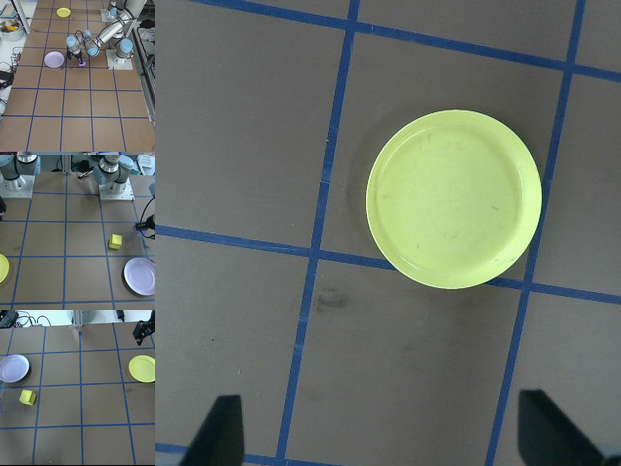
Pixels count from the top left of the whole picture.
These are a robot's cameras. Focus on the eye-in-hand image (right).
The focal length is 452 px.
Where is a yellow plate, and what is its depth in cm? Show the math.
Position in the image: (455, 198)
Edges: (390, 262), (517, 136)
Span in the image = √((517 - 390)² + (262 - 136)²) = 179 px
True span ≈ 18.4 cm
Distance from the camera = focal length · true span / span in the image = 452 · 18.4 / 179 = 46.5 cm
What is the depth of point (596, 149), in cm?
48.7
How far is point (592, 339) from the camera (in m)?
0.51
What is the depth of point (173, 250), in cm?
47.2
